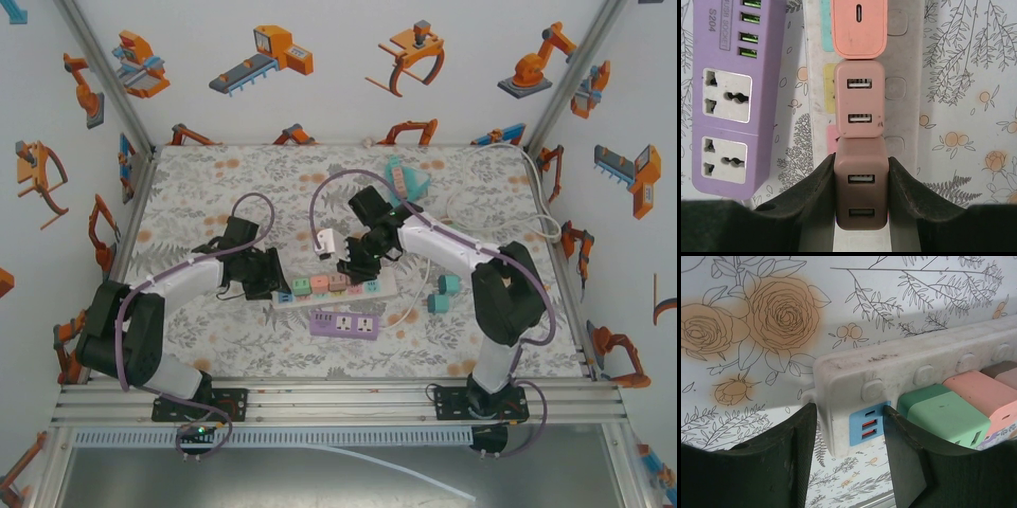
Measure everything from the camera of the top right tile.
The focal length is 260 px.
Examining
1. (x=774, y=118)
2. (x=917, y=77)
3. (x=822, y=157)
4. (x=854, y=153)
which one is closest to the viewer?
(x=854, y=153)

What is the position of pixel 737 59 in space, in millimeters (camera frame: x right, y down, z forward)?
(-75, -45, 175)

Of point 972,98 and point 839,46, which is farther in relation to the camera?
point 972,98

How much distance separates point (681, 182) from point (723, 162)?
0.07 metres

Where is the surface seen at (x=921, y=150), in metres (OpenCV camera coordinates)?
(0.062, 0.021, 0.214)

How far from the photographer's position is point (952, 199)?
0.22 m

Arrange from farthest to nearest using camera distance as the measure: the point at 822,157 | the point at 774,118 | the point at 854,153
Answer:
the point at 774,118 → the point at 822,157 → the point at 854,153

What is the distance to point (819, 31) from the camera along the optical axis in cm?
16.7

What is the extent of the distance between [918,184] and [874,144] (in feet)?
0.10

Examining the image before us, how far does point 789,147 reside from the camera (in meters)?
0.22

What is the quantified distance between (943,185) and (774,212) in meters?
0.21

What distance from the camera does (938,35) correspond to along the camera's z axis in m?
0.19

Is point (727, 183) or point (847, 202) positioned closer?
point (847, 202)

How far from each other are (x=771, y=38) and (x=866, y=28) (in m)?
0.08

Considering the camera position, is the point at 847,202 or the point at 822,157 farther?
the point at 822,157

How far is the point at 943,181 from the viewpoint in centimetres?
22.0

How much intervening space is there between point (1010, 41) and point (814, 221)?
7.81 inches

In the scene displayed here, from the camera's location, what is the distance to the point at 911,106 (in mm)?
175

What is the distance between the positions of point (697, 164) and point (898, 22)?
0.18 m

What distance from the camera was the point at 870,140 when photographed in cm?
11.9

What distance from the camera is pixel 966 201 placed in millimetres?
224

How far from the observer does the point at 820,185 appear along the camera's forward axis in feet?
0.32

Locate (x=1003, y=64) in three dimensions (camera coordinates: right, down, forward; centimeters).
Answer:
(12.1, -4.8, 19.1)
